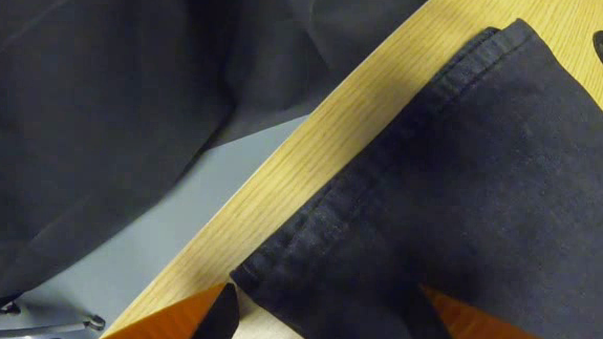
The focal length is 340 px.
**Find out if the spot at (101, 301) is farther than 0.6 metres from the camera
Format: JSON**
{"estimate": true}

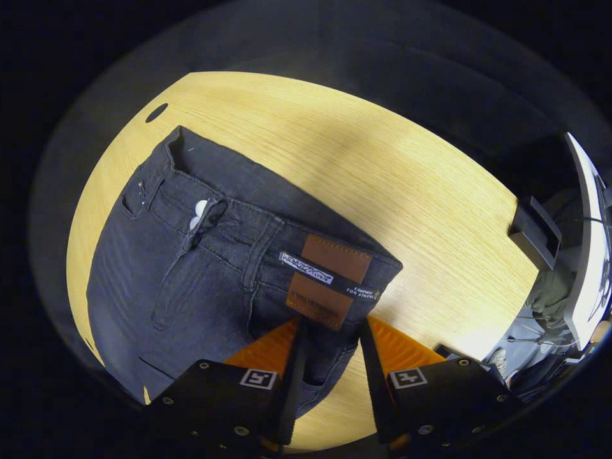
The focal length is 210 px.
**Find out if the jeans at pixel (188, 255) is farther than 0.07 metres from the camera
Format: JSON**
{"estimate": true}

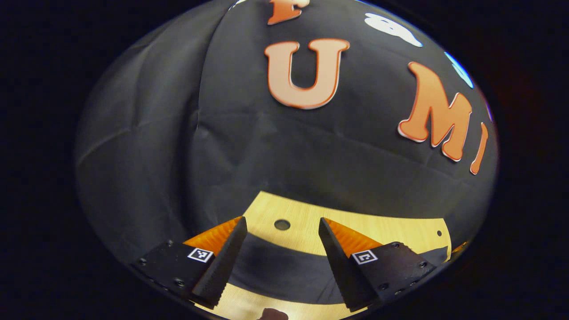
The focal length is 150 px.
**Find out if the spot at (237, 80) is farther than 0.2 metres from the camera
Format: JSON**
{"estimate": true}

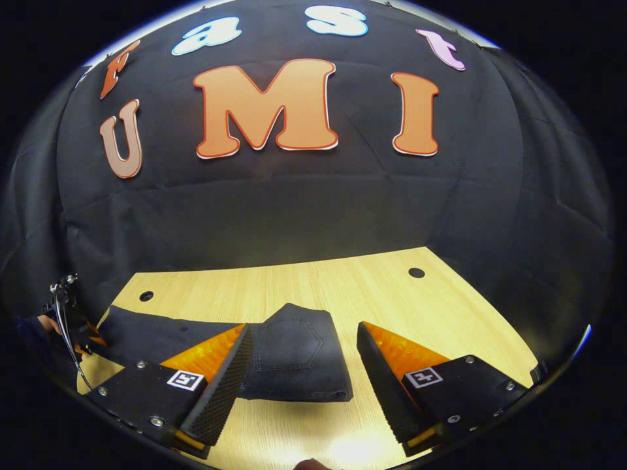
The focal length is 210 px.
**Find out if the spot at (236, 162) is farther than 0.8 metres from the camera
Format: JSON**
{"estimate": false}

